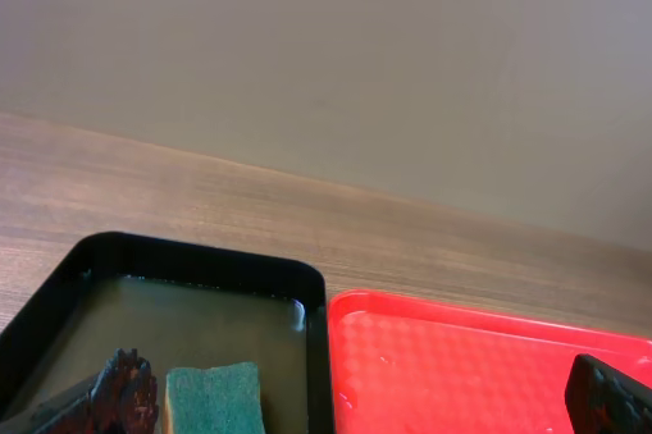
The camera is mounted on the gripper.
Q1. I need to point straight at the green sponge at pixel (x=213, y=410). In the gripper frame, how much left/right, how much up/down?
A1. left 81 mm and down 119 mm

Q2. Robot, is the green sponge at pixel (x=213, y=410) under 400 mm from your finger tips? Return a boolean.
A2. true

